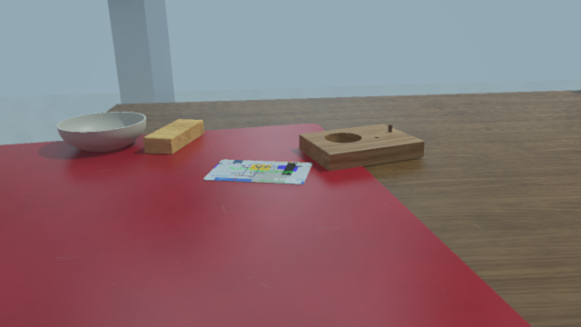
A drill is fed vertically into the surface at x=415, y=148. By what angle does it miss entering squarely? Approx. 90 deg.
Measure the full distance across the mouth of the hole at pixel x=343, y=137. Approx. 3.6cm.
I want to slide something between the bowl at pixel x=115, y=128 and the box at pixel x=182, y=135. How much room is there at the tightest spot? Approx. 1.3cm.
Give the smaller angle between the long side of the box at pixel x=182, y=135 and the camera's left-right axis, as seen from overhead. Approx. 76 deg.
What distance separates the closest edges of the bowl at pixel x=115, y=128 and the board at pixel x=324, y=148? Approx. 16.2cm.
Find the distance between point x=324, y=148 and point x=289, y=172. Approx. 4.0cm.
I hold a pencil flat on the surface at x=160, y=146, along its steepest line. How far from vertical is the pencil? Approx. 0 deg.
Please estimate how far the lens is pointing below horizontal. Approx. 19 deg.
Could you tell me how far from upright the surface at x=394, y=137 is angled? Approx. 90 deg.
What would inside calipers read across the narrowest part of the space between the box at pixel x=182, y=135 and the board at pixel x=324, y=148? Approx. 11.9cm.
